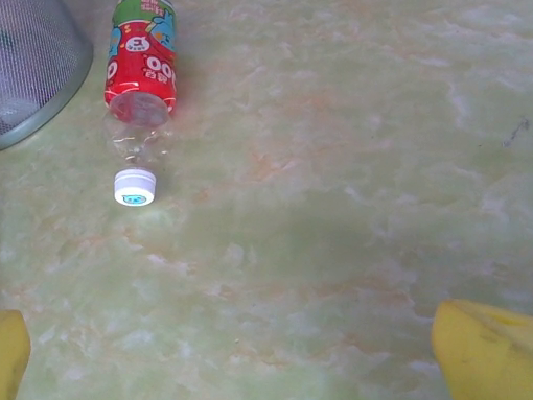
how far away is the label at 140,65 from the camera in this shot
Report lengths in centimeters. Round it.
33 centimeters.
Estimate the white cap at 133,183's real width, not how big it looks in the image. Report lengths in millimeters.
29 millimeters.
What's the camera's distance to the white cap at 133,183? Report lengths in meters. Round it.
0.30 meters.
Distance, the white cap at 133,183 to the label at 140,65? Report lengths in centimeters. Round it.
10 centimeters.
